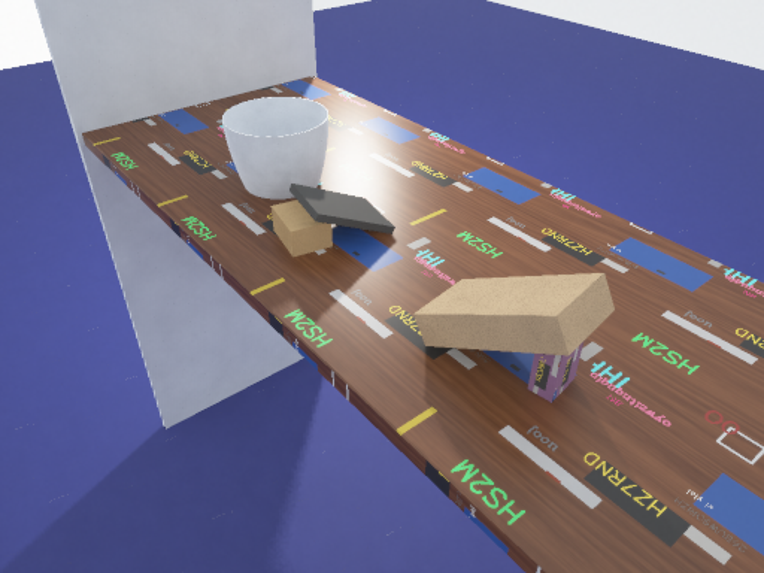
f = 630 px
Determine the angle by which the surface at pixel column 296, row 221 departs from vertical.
Roughly 89°
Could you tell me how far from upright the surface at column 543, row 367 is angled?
Roughly 0°
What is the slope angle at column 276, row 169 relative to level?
Roughly 80°
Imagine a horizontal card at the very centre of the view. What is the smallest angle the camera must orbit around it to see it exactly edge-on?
Roughly 37°
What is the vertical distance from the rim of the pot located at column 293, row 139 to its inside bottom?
Roughly 5 inches
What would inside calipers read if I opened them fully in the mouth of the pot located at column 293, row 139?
Roughly 7 inches
